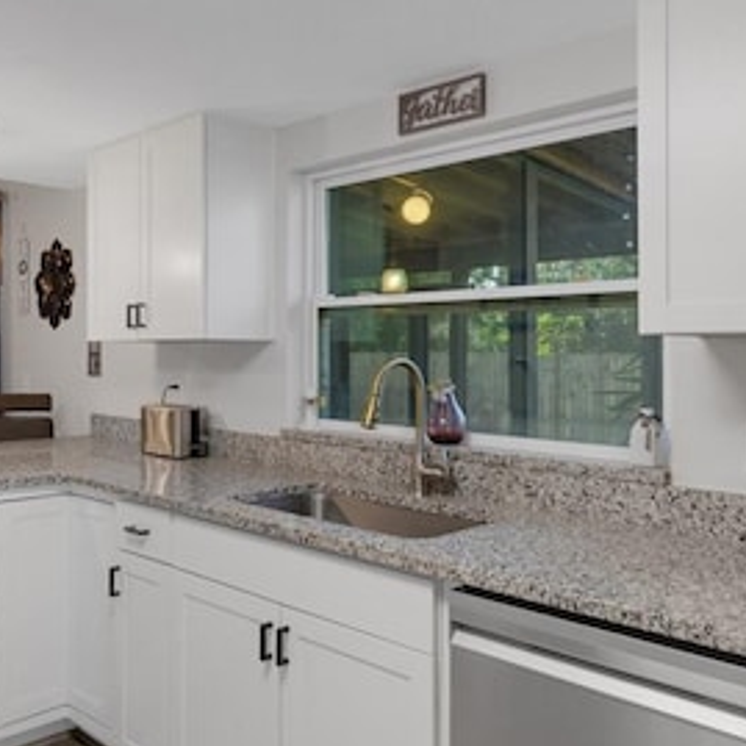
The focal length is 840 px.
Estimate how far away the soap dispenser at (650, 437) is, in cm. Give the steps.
Endpoints: (647, 406), (647, 466)
Actual span ~ 15.0 cm
Span in the image = 466 - 406 = 60 px
Distance from the camera = focal length * actual span / span in the image = 840 * 15.0 / 60 = 210.0 cm
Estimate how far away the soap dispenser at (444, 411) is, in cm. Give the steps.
Endpoints: (446, 383), (446, 447)
Actual span ~ 18.6 cm
Span in the image = 447 - 383 = 64 px
Distance from the camera = focal length * actual span / span in the image = 840 * 18.6 / 64 = 244.1 cm
